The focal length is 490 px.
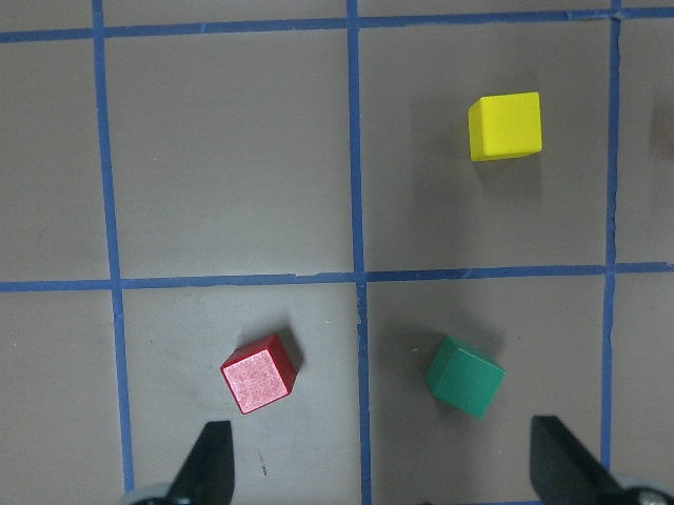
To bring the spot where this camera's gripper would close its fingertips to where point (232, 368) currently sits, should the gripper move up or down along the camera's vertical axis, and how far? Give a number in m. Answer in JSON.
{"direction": "down", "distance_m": 0.045}

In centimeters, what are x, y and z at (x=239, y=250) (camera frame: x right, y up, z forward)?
(-9.8, 0.4, 48.0)

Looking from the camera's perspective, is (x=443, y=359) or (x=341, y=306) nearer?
(x=443, y=359)

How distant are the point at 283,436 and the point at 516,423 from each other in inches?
9.23

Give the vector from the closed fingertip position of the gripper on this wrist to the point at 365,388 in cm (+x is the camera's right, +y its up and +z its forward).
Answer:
(1.4, -7.7, 32.9)

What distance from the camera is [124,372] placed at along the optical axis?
492mm

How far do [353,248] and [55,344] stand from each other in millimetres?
314

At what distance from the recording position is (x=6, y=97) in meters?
0.470

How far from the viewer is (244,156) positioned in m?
0.471

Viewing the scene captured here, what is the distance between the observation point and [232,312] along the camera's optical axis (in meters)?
0.485

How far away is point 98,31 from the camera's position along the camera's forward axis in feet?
1.520

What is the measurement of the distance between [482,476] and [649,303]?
0.238m

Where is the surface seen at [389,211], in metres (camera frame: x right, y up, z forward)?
(0.048, 0.041, 0.474)

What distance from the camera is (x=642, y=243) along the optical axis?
472 millimetres

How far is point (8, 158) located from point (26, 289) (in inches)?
5.12

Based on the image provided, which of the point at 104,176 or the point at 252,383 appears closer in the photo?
the point at 252,383

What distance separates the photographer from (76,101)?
1.539ft

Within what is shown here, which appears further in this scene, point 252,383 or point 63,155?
point 63,155

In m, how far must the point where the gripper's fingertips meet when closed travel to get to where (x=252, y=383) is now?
0.297

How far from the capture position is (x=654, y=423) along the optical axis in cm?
48.6

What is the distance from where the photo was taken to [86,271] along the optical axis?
483mm

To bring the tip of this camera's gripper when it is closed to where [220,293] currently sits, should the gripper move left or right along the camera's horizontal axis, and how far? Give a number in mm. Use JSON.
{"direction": "left", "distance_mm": 130}

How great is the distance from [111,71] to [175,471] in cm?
40.3

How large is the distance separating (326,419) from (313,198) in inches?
8.75

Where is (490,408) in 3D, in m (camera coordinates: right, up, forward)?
(0.150, -0.154, 0.488)
